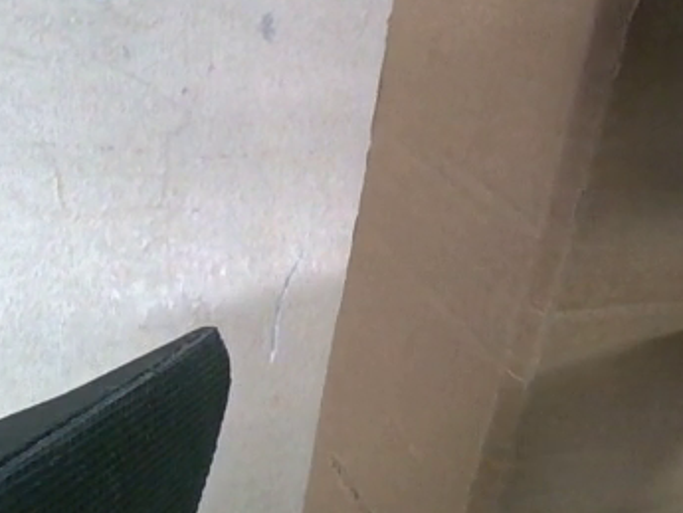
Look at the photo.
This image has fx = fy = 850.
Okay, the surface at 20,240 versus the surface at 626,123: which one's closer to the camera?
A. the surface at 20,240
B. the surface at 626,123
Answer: B. the surface at 626,123
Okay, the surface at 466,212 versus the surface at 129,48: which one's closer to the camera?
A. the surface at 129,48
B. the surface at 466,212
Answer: B. the surface at 466,212
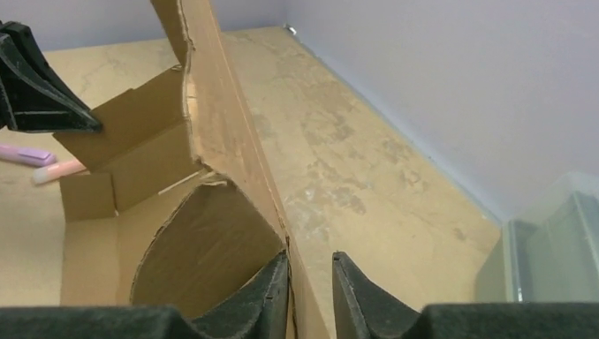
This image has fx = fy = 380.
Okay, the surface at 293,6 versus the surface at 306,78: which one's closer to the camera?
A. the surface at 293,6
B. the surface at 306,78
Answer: B. the surface at 306,78
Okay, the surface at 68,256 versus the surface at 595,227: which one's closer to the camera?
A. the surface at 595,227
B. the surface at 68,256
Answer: A. the surface at 595,227
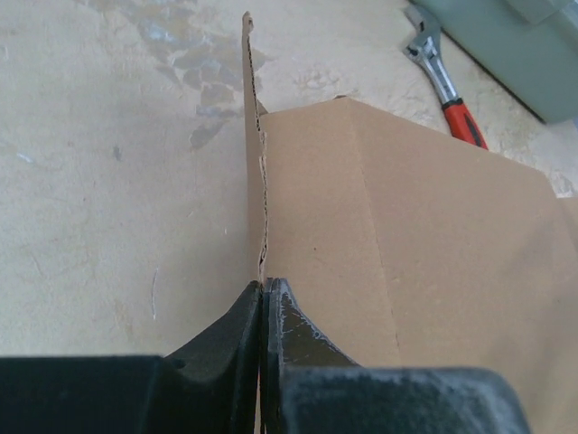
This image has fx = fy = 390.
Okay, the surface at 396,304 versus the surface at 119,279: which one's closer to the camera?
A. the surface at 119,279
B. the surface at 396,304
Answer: B. the surface at 396,304
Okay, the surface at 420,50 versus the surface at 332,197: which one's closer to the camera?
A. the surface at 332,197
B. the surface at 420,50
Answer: A. the surface at 332,197
